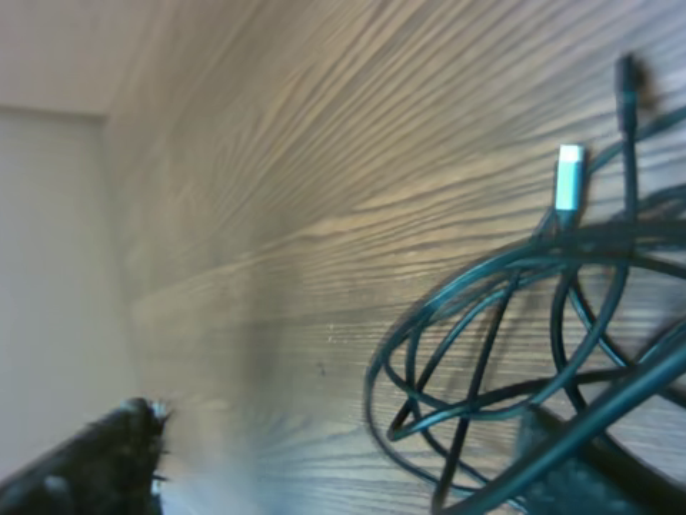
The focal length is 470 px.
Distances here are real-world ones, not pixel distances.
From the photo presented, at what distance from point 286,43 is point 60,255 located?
74.7cm

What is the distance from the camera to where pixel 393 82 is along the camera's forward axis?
29.3 cm

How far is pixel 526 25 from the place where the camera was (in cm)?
22.0

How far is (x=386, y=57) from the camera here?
0.30m

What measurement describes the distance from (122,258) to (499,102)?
897 millimetres

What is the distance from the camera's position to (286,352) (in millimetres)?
441

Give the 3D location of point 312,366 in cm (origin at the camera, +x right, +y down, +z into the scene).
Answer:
(-2.7, 9.6, 40.7)

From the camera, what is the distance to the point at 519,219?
0.23m

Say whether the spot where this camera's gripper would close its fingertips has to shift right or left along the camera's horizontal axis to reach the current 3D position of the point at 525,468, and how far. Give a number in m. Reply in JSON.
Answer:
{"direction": "right", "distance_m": 0.034}

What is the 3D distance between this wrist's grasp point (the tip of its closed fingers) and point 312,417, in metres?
0.34

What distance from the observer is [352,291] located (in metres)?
0.35

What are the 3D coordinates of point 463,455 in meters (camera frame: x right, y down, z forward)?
(0.073, 0.120, 0.281)

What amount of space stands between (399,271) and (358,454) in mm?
161

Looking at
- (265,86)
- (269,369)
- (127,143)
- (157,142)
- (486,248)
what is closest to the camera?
(486,248)

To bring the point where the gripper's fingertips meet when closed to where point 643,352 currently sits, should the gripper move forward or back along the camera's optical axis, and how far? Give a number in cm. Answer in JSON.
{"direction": "forward", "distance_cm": 10.0}

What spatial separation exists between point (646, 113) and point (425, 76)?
125 millimetres

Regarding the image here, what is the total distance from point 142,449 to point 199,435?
65.7 centimetres

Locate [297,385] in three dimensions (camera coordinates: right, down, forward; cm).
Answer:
(-4.2, 11.9, 43.1)

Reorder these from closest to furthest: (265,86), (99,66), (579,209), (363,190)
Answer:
1. (579,209)
2. (363,190)
3. (265,86)
4. (99,66)

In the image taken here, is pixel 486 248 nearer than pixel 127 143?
Yes

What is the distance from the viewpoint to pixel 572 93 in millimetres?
207

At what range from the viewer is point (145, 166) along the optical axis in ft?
2.46

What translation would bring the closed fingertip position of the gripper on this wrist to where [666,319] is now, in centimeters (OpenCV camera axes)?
(13.2, -0.9, 9.2)

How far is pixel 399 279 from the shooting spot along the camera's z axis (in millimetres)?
309

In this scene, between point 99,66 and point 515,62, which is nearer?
point 515,62

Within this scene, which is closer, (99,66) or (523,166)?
(523,166)

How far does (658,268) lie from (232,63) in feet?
1.38
